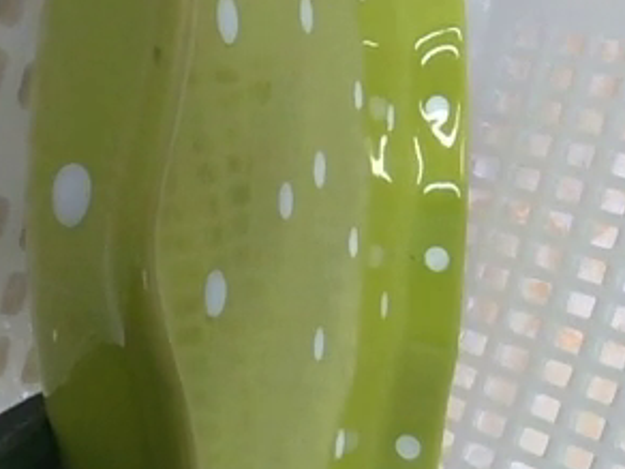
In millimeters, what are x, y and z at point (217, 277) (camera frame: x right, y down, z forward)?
(-14, 6, 136)

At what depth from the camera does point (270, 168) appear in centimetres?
14.9

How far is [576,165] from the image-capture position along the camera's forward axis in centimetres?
26.1

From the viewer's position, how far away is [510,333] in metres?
0.270

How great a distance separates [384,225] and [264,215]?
0.047m

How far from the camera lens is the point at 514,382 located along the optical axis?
10.49 inches

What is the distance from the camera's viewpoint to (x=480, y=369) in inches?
10.75

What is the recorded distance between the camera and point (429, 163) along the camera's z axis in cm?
19.1

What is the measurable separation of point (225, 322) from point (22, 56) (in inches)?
4.16

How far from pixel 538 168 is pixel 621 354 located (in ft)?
0.193

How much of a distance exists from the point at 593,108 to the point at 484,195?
0.138 feet

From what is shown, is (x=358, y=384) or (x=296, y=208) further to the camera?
(x=358, y=384)

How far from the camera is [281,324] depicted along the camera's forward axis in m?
0.155

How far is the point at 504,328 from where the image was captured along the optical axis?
0.271 m

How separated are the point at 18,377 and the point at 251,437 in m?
0.099

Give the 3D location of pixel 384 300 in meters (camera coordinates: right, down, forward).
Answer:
(0.015, 0.014, 0.189)

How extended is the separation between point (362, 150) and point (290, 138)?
0.030m

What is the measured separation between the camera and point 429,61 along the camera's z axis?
7.32 inches

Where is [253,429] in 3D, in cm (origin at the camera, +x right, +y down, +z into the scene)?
(-0.9, 3.1, 14.8)
